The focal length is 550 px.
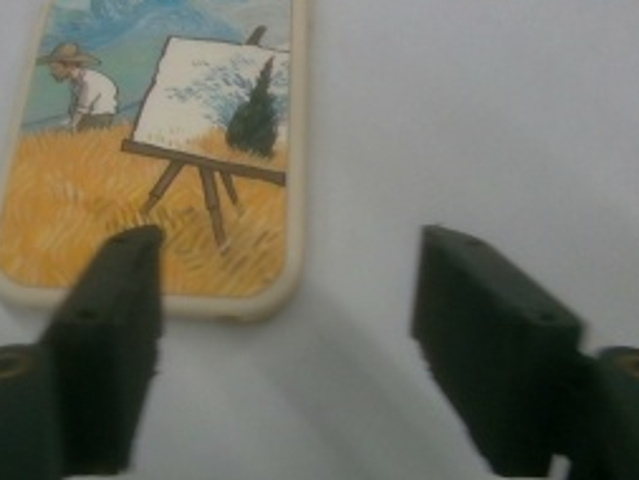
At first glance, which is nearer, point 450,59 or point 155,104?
point 155,104

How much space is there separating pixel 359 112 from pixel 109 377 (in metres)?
0.122

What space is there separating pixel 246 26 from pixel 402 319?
95 mm

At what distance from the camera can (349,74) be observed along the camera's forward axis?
0.173 m

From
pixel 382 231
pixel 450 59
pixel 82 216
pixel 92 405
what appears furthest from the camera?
pixel 450 59

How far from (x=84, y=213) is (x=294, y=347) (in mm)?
63

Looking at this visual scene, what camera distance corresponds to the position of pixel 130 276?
7.8 centimetres

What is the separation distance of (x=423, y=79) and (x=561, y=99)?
42 mm

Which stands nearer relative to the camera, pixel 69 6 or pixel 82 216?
pixel 82 216

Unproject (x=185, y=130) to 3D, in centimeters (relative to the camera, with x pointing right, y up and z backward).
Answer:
(-3.6, 2.9, -14.3)

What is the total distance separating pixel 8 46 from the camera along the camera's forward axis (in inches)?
6.38

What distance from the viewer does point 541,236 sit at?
0.160 m

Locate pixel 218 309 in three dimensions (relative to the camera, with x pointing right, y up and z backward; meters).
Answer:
(-0.024, -0.017, -0.131)

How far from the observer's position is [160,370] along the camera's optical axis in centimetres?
13.4

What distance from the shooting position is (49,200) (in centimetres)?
13.3

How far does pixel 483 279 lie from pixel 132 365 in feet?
0.169

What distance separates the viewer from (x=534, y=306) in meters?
0.077

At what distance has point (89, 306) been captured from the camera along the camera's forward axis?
2.71 inches

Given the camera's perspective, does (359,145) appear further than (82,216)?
Yes

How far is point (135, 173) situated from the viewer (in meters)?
0.137

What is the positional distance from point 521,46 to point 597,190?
5.2 cm

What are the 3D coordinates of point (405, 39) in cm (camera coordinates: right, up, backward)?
(2.7, 6.4, -18.0)

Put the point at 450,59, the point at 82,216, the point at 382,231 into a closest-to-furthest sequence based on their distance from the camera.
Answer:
the point at 82,216 < the point at 382,231 < the point at 450,59
